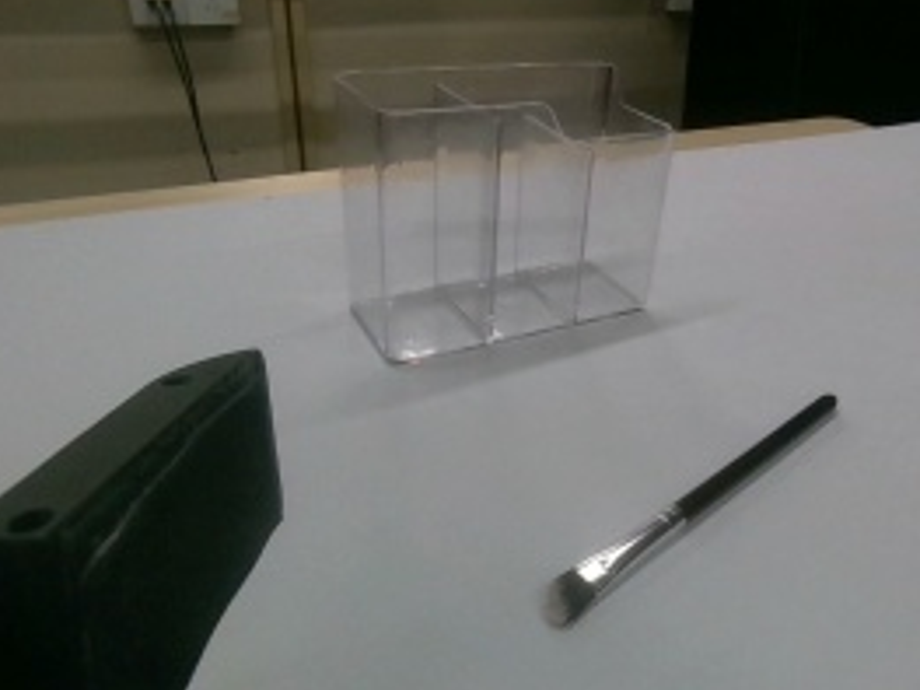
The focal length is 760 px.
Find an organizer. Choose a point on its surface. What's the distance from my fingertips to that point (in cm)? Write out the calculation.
Where the fingertips would meet: pixel (615, 379), depth ≈ 11.4 cm
Organizer: pixel (505, 162), depth ≈ 27.7 cm
Ahead = object depth - fingertip depth = 27.7 - 11.4 = 16.3 cm
Right of the fingertips ≈ -2.6 cm
Down from the fingertips ≈ -6.8 cm
Distance = √(ahead² + right² + down²) = √(16.3² + (-2.6)² + (-6.8)²) = 17.9 cm
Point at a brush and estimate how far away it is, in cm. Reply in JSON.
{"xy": [578, 590], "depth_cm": 20.8}
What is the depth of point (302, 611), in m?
0.20
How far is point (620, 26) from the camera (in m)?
1.78
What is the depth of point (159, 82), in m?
1.30
